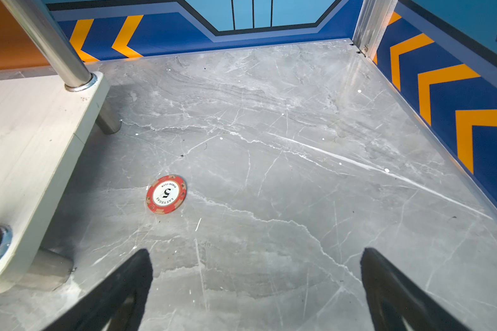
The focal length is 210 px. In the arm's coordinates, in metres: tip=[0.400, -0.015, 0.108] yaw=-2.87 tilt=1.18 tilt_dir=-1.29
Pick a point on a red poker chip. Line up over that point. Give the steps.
Red poker chip: at (166, 193)
Spot straight below the gripper: (256, 292)
Offset right in the image ~ -0.091 m
Offset up in the image ~ 0.079 m
Image right, in the arm's axes = (cos(yaw), sin(yaw)) = (cos(-2.87), sin(-2.87)) = (-0.963, -0.268)
Image up, in the arm's axes = (-sin(yaw), cos(yaw)) = (0.268, -0.963)
Move = offset right * image right + offset up * image up = -0.091 * (-0.963, -0.268) + 0.079 * (0.268, -0.963) = (0.109, -0.052) m
Target = tip + move = (0.400, -0.015) + (0.109, -0.052) = (0.509, -0.067) m
Length of the move = sqrt(0.109**2 + (-0.052)**2) = 0.121 m
Lined up already (within 0.02 m)? 0.121 >= 0.02, so no
